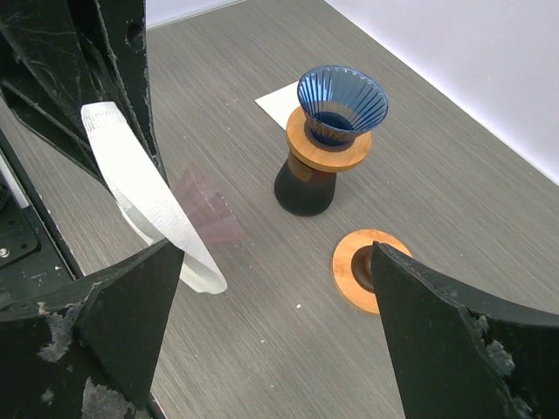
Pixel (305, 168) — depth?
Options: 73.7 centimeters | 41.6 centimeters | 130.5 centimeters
41.6 centimeters
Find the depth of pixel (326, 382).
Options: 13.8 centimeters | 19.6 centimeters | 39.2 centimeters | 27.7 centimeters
39.2 centimeters
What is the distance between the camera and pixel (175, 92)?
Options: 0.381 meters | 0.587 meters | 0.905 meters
0.587 meters
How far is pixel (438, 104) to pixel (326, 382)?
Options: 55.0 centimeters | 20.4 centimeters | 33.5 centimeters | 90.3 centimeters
55.0 centimeters
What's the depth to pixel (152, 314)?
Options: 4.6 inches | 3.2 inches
4.6 inches
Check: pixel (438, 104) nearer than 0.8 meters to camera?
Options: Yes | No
Yes
